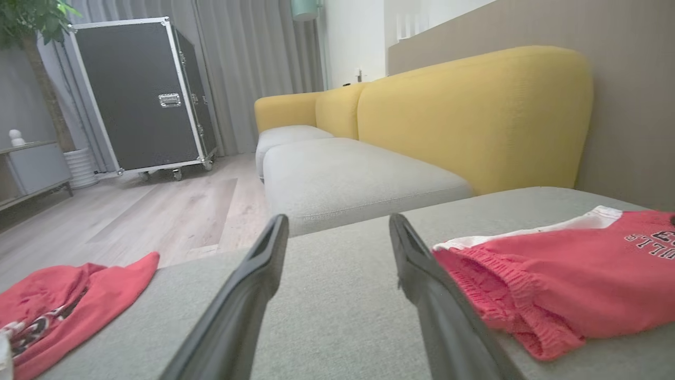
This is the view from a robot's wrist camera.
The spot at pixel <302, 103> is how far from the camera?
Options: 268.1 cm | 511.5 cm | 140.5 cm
268.1 cm
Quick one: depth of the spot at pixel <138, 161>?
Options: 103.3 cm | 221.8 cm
221.8 cm
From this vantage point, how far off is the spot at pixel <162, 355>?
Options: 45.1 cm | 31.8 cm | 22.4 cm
22.4 cm
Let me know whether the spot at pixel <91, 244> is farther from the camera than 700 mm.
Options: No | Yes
Yes
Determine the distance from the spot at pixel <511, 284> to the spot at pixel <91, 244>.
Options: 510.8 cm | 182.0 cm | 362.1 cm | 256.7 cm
182.0 cm
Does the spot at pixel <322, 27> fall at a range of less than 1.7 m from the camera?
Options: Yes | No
No
